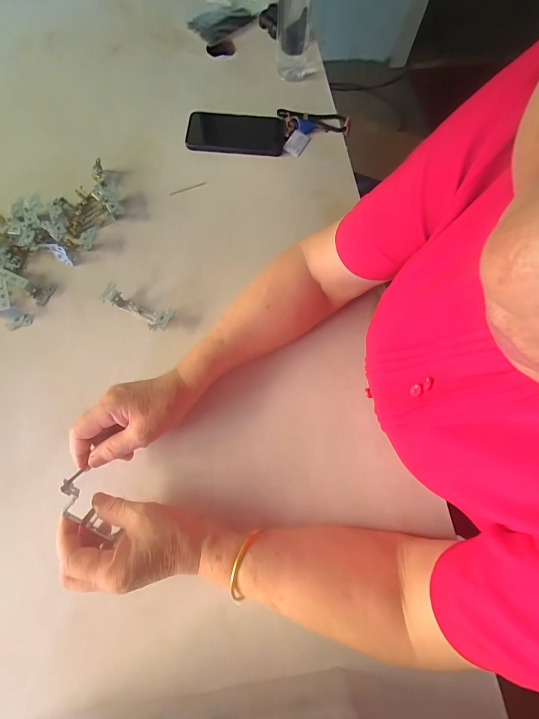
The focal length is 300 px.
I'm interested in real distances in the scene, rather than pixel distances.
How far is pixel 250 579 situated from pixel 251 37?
93.6 cm

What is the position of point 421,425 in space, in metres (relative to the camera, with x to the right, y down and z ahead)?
(0.134, 0.057, 0.262)

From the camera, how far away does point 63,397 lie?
0.409 m

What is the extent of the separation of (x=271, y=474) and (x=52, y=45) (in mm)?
884

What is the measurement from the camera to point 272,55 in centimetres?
59.8

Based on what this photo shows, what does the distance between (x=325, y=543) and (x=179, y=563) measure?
147mm

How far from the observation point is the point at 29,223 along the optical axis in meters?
0.441

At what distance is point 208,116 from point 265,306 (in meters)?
0.436

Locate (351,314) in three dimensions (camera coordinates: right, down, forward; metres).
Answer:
(0.117, -0.065, 0.426)

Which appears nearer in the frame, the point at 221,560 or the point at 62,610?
the point at 221,560

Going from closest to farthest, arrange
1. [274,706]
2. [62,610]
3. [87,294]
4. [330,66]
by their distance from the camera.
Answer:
[274,706] < [62,610] < [87,294] < [330,66]

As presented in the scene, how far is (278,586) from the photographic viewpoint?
28.7 centimetres

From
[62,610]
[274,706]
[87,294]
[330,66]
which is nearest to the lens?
[274,706]

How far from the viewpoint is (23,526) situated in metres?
0.359

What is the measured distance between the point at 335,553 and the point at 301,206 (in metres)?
0.494

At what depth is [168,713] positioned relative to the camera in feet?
0.996

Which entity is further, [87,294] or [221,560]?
[87,294]

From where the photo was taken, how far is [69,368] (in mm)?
418

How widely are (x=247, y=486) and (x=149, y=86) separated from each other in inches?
30.16

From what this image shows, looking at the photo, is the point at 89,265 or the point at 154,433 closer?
the point at 154,433

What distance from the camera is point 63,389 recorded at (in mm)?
411

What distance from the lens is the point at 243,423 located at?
38.4cm

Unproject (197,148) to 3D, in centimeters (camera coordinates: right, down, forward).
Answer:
(-12.4, -36.4, 51.6)
